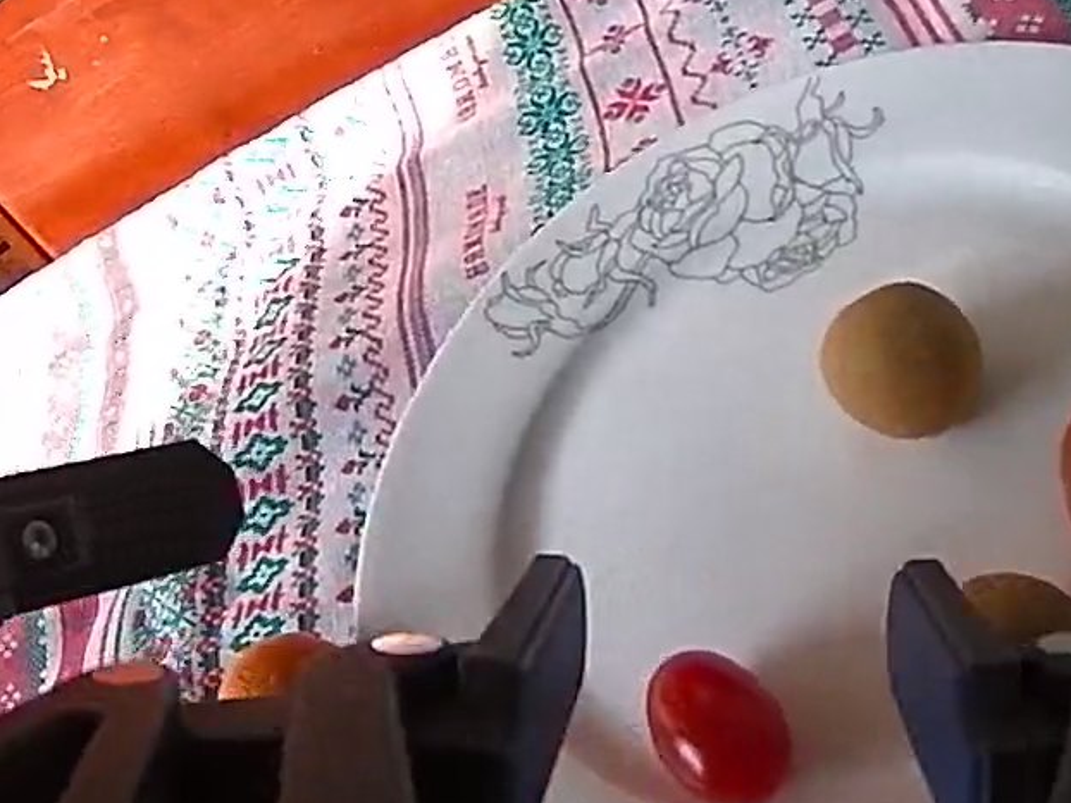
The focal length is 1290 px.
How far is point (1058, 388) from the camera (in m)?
0.228
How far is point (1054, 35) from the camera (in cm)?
29.2
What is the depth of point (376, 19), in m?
0.402
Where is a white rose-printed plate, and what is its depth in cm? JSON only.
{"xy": [572, 440], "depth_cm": 27.0}
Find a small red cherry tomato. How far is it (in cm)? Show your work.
Location: (718, 728)
Opposite edges: (655, 669), (778, 792)
Apparent size = √((778 - 655)² + (792 - 669)²) = 174 px
Real size ≈ 2.8 cm
Depth = focal length × real size / apparent size = 1290 × 2.8 / 174 = 20.8 cm
